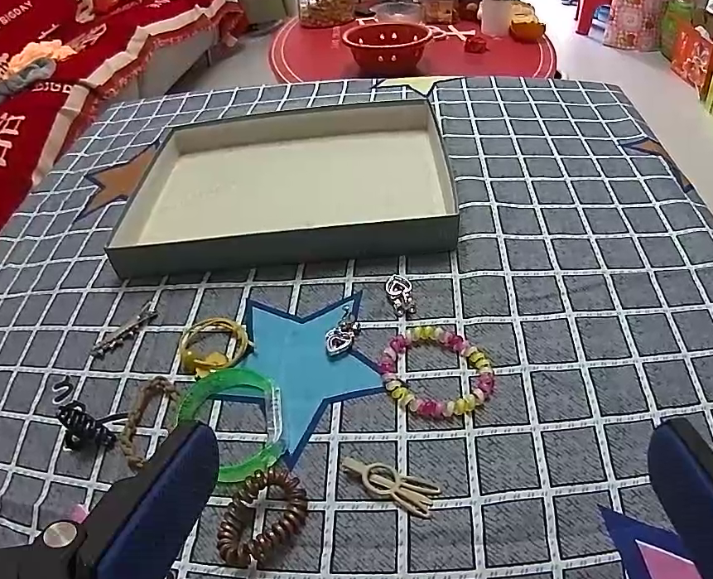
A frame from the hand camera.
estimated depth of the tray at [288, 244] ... 38cm
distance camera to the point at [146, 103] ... 68cm
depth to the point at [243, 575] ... 23cm
